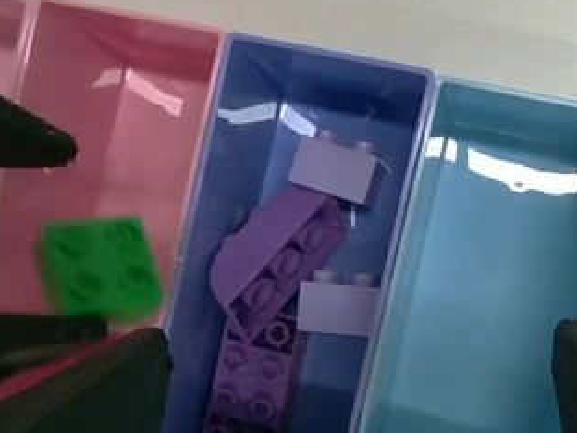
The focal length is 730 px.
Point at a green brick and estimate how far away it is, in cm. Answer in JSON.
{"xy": [95, 263], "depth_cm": 22.6}
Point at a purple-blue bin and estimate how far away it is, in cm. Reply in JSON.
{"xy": [283, 93], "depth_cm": 31.4}
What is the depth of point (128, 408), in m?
0.127
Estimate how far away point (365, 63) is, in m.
0.247
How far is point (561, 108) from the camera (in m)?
0.242
